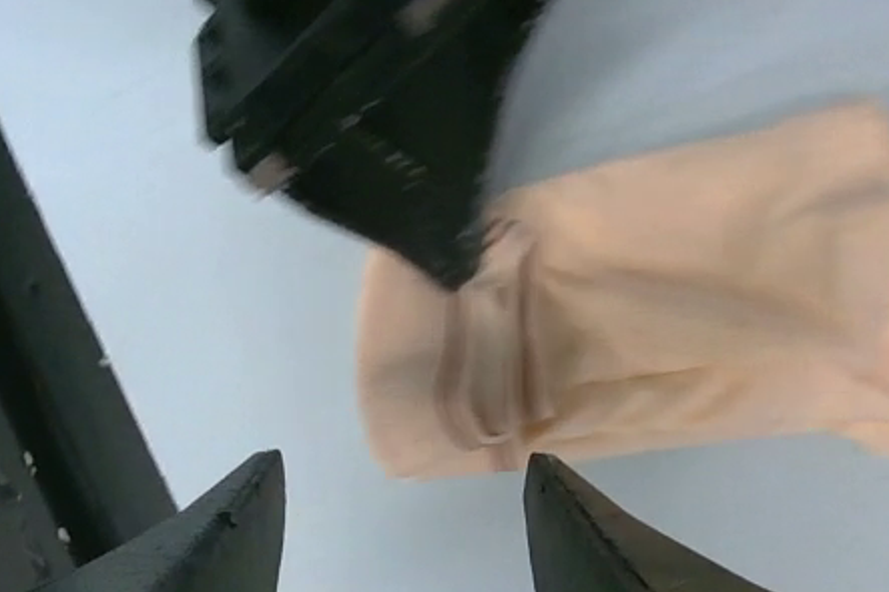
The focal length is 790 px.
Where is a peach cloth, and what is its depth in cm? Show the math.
Pixel: (759, 283)
Edges: (682, 147), (696, 443)
Size in the image = √((696 − 682)² + (443 − 147)²) = 296 px
Real size ≈ 9.0 cm
Depth = focal length × real size ÷ size in the image = 790 × 9.0 ÷ 296 = 24.0 cm
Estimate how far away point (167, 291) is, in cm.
27.2
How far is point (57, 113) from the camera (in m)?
0.28
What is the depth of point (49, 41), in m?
0.27
